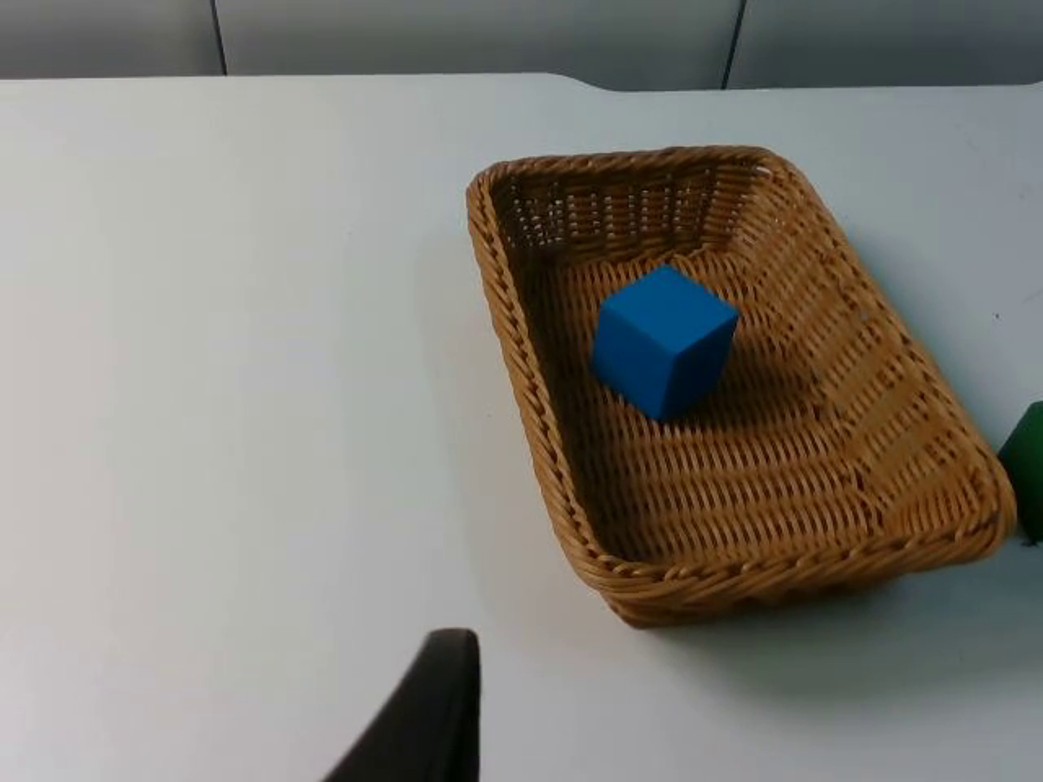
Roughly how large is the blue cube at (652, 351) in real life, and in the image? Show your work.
True size ≈ 6.9 cm
Edges: (623, 397), (697, 285)
Size in pixels = sqrt((697 - 623)^2 + (397 - 285)^2) = 134 px
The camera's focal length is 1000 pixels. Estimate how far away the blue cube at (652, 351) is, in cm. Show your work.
Depth = focal length * true size / size in pixels = 1000 * 6.9 / 134 = 51.5 cm
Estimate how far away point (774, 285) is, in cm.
58.8
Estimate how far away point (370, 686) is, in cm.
42.6
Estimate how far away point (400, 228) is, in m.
0.639
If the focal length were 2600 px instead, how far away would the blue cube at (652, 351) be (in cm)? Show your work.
Depth = focal length * true size / size in pixels = 2600 * 6.9 / 134 = 133.9 cm
